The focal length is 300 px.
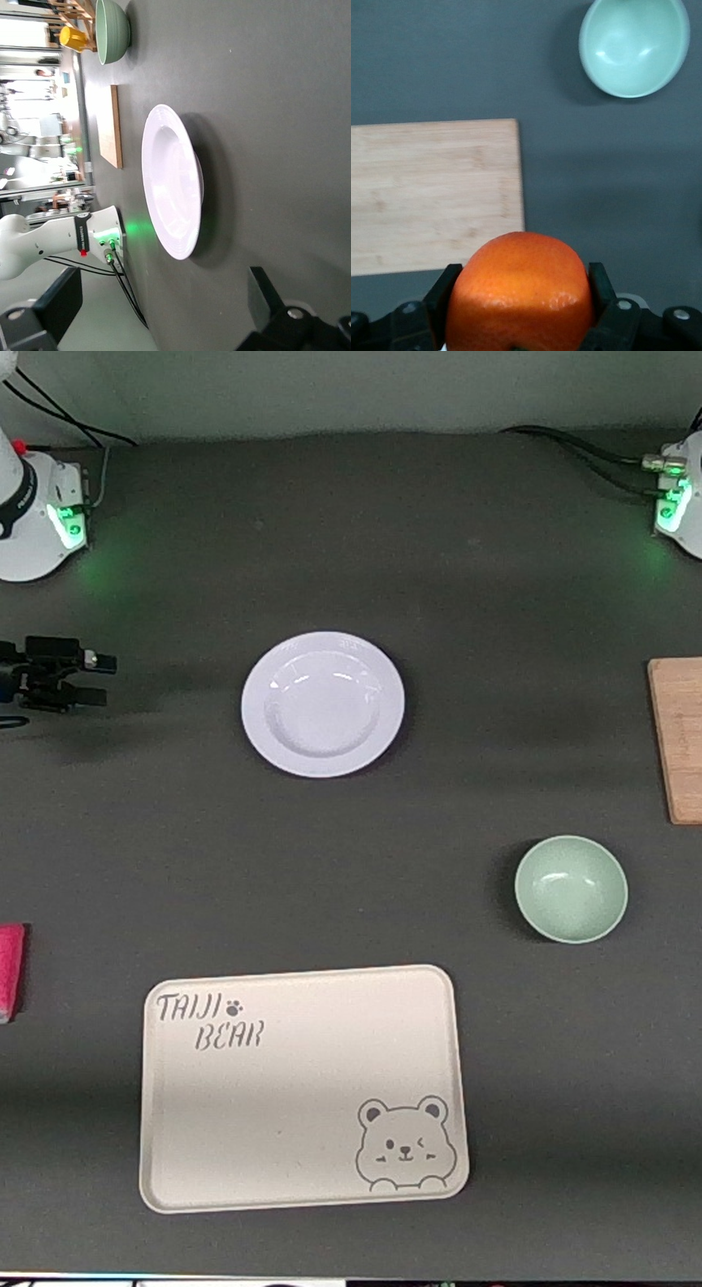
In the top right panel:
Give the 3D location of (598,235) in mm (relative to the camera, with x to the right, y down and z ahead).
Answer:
(124, 103, 508)

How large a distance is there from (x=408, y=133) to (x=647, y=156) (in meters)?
0.360

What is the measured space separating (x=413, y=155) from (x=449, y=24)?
7.23 inches

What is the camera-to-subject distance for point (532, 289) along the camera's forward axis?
112mm

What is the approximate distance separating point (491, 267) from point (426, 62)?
1.194ft

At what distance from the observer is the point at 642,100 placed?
1.433 ft

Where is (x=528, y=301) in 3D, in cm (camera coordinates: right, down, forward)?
(0.1, 4.7, 10.9)

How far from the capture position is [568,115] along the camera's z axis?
440mm

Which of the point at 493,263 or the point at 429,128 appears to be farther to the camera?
the point at 429,128

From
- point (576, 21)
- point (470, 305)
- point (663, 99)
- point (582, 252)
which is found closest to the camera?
point (470, 305)

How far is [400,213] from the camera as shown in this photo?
46.6 centimetres

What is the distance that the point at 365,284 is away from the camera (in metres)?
0.516

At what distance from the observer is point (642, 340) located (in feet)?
0.327

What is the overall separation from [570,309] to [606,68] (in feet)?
1.215

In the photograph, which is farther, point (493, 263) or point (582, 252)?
point (582, 252)

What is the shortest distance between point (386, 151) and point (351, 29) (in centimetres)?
15.9

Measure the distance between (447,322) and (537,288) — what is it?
40 mm

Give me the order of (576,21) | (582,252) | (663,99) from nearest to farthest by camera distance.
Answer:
1. (576,21)
2. (663,99)
3. (582,252)

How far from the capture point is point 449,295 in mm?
135

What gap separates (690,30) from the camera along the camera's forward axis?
407mm

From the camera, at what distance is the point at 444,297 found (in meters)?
0.130

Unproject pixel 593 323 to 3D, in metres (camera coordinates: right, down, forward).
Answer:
(0.027, 0.060, 0.119)

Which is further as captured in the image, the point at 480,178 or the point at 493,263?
the point at 480,178
